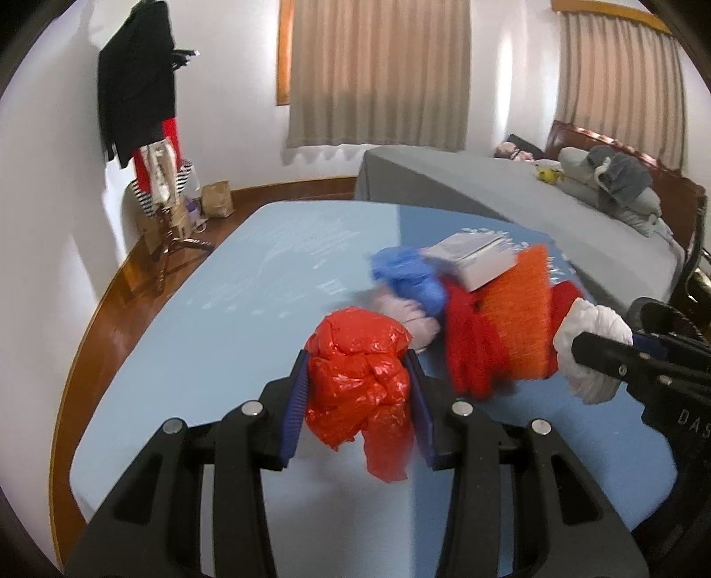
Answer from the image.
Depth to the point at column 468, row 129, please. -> Approx. 222.8 cm
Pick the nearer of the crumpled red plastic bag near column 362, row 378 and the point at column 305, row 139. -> The crumpled red plastic bag near column 362, row 378
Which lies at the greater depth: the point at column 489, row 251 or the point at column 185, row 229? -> The point at column 185, row 229
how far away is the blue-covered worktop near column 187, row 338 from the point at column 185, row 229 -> Approx. 169.1 cm
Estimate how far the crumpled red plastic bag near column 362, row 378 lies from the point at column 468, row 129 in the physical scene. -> Approx. 291.7 cm
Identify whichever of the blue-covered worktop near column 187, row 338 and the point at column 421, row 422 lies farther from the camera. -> The blue-covered worktop near column 187, row 338
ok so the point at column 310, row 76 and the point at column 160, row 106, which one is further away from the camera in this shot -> The point at column 310, row 76
